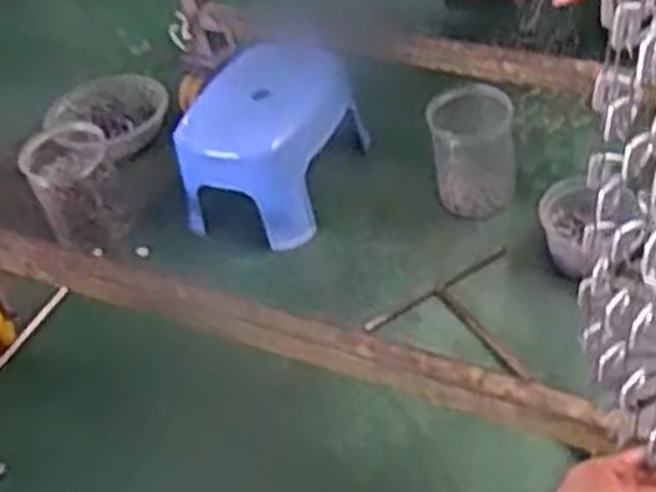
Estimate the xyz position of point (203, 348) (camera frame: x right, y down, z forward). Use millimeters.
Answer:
(-127, 106, 1029)

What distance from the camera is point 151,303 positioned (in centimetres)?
91.9

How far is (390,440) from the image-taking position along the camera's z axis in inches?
36.09

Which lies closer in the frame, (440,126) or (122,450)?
(122,450)

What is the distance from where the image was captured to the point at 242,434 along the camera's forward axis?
0.95 meters

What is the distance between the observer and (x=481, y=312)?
1028mm

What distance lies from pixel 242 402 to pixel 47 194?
1.275 ft

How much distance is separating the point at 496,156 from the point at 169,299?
17.05 inches

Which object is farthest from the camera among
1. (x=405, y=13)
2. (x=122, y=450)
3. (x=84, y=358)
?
(x=405, y=13)

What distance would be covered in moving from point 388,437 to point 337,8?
104.9 cm

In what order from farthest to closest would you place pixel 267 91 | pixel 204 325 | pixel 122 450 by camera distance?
1. pixel 267 91
2. pixel 122 450
3. pixel 204 325

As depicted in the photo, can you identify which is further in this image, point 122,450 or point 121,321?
point 121,321

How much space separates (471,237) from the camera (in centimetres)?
112.0

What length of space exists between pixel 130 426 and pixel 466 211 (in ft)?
1.50

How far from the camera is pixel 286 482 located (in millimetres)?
900

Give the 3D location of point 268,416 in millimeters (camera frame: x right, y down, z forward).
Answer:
(-54, 167, 954)

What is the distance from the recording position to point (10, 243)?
1009 mm

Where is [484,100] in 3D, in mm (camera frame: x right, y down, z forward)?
(189, -174, 1071)

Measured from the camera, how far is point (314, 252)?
117.0 cm

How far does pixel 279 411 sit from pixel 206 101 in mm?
448

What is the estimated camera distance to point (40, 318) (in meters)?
1.14

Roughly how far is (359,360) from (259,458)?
0.18 m
